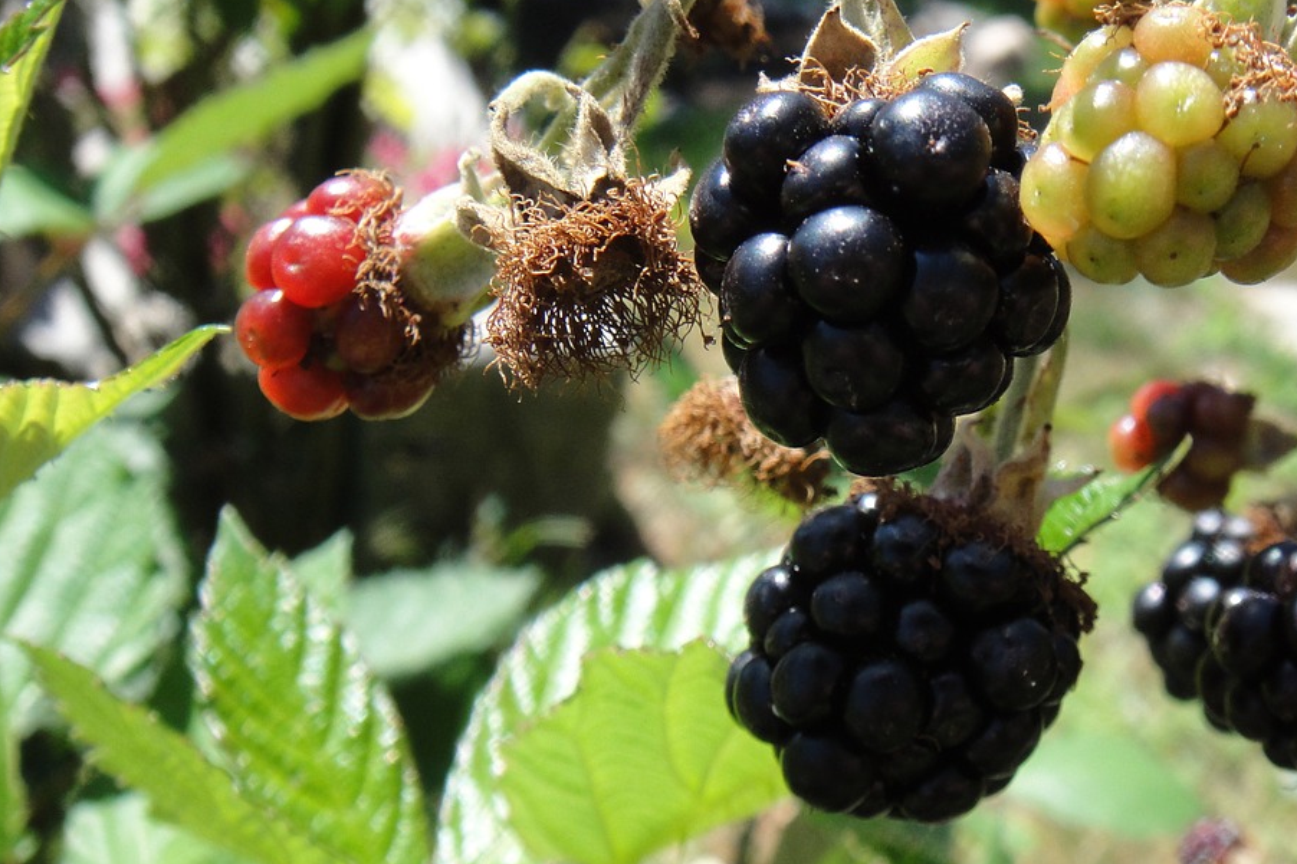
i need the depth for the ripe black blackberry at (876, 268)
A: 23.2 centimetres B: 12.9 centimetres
B
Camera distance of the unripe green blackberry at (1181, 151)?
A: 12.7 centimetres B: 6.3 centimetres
A
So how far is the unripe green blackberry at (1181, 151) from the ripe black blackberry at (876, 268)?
1.7 centimetres
